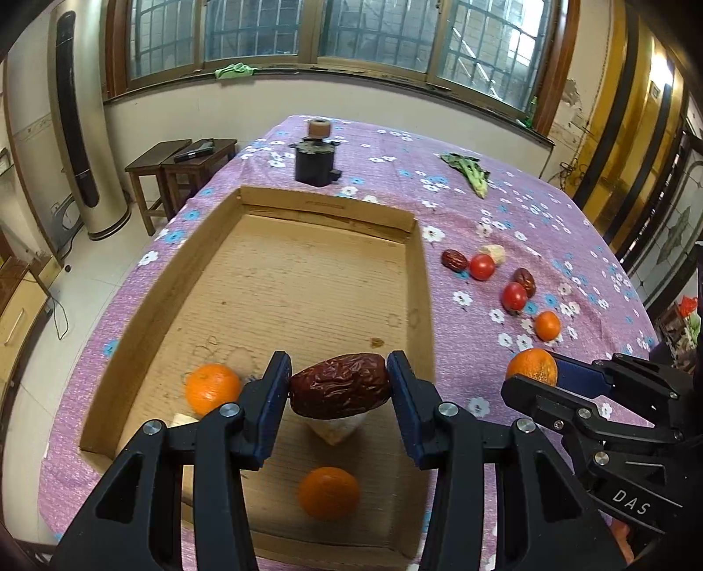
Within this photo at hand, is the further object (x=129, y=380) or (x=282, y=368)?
(x=129, y=380)

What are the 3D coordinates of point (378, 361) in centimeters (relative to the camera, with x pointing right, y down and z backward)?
(1.7, 3.0, -10.9)

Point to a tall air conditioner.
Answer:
(76, 131)

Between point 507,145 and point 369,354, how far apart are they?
5.092ft

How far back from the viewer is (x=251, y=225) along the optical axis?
0.290m

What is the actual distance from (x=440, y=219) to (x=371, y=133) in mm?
378

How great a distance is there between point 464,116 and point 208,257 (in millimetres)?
1380

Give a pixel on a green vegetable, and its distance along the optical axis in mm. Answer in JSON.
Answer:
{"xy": [472, 174], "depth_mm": 458}

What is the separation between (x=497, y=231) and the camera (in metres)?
0.318

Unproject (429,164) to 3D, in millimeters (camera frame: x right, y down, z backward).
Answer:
(190, -258, -499)

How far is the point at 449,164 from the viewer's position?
0.511m

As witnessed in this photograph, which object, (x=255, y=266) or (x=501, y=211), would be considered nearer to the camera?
(x=255, y=266)

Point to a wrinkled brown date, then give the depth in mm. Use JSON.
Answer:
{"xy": [340, 384], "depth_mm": 99}

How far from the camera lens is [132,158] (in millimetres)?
1281

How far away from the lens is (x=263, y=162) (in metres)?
0.387

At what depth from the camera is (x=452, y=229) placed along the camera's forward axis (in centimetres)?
33.6

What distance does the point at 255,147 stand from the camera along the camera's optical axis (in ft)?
1.413

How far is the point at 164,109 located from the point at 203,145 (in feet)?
1.510

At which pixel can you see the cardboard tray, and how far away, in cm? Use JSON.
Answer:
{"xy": [307, 206], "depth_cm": 28.7}

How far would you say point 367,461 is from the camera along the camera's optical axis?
147mm

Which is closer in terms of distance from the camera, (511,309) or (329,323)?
(329,323)
